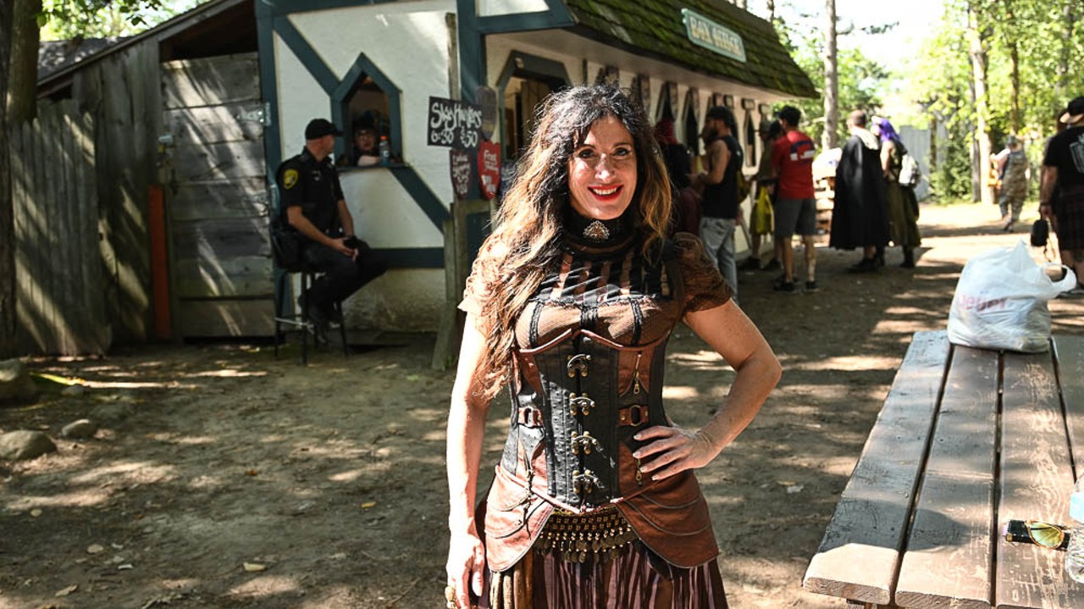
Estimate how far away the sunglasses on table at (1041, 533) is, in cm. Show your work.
Endpoints: (1003, 529), (1069, 539)
Physical size ≈ 16.3 cm
Size in pixels = √((1069 − 1003)² + (539 − 529)²) = 67 px
Focal length ≈ 1070 px
Depth = focal length × physical size / size in pixels = 1070 × 16.3 / 67 = 260.3 cm
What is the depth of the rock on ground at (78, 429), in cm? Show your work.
Endpoints: (60, 430), (97, 428)
Physical size ≈ 22.8 cm
Size in pixels = √((97 − 60)² + (430 − 428)²) = 37 px
Depth = focal length × physical size / size in pixels = 1070 × 22.8 / 37 = 659.4 cm
